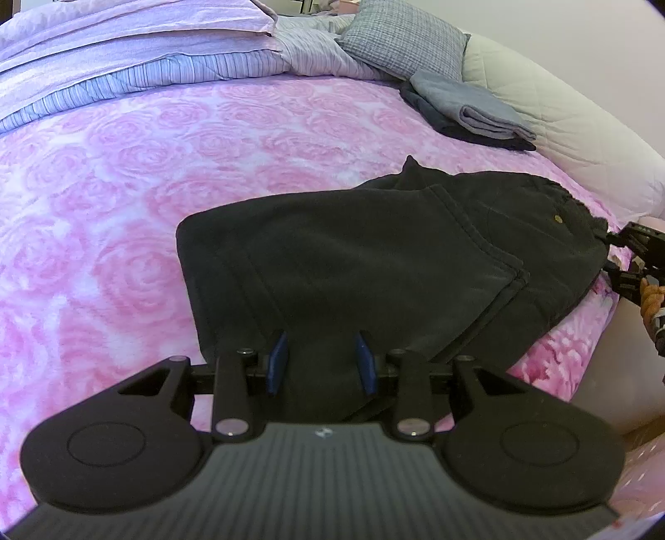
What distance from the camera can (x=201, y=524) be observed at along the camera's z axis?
3.5 centimetres

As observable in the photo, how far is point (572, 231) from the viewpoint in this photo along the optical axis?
34.6 centimetres

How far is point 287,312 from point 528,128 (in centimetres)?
80.1

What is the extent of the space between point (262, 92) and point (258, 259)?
52.0 cm

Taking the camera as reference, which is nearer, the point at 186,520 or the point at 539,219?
the point at 186,520

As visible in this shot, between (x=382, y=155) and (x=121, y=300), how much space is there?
394mm

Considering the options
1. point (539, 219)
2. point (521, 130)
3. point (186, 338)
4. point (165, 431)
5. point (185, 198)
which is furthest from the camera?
point (521, 130)

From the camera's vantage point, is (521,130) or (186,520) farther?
(521,130)

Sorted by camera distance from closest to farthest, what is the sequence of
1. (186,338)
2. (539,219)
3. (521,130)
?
(186,338) → (539,219) → (521,130)

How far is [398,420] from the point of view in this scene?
0.210 feet

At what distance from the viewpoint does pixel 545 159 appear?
0.688 m

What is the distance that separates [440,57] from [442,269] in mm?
889

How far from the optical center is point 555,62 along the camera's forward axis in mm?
707

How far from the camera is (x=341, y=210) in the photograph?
0.777 feet

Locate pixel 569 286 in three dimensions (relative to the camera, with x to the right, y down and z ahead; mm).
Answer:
(274, 17, 273)

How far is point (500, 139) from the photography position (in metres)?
0.626

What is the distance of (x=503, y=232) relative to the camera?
0.305 metres

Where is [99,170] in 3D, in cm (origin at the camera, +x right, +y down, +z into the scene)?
(-28.2, -12.5, 30.5)

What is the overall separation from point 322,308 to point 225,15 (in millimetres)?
647

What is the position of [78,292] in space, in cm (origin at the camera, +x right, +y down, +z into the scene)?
(-19.3, 1.7, 19.2)

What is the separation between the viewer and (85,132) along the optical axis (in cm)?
36.9

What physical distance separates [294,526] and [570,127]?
1022 millimetres

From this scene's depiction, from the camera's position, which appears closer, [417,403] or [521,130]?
[417,403]
